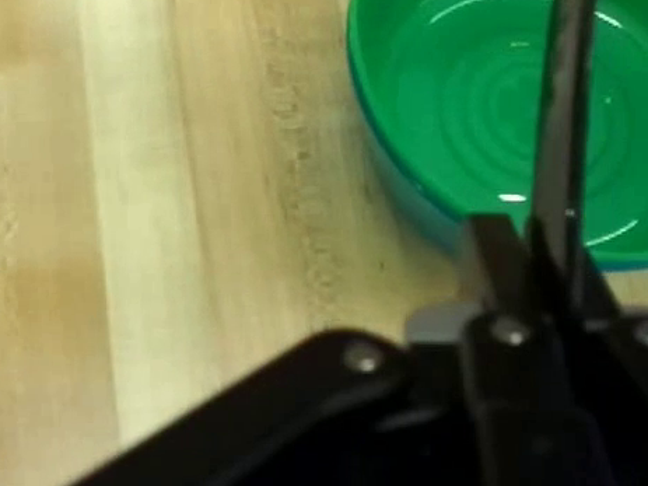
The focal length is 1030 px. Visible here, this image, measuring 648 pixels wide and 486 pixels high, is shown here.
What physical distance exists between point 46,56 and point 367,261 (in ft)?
0.379

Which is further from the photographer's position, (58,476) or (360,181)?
(360,181)

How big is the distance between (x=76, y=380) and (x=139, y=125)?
7.7 cm

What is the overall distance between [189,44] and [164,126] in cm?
2.9

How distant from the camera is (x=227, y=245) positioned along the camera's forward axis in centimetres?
29.4

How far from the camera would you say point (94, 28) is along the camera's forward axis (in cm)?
31.5

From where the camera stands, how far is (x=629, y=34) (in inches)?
12.12

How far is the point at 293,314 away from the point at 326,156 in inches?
1.96

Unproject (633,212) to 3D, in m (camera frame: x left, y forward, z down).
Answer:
(-0.087, 0.288, -0.009)

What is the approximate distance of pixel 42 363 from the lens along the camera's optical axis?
0.916 feet

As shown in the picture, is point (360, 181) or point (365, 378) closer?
point (365, 378)

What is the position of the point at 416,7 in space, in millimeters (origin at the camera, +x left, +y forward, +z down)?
(-28, 302, -70)

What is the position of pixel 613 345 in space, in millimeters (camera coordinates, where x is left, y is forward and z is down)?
(-36, 126, 12)

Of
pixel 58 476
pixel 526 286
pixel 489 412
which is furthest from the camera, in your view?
pixel 58 476

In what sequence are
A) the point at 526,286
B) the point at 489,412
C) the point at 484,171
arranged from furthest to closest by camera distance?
the point at 484,171, the point at 526,286, the point at 489,412

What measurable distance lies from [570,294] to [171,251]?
171 millimetres

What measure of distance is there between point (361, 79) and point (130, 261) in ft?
0.291

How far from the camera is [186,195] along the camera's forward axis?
0.299m

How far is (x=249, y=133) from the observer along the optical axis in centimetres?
30.7

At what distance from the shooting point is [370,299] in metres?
0.292

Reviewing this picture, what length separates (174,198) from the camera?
0.979 feet

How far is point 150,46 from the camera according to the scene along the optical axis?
315 millimetres
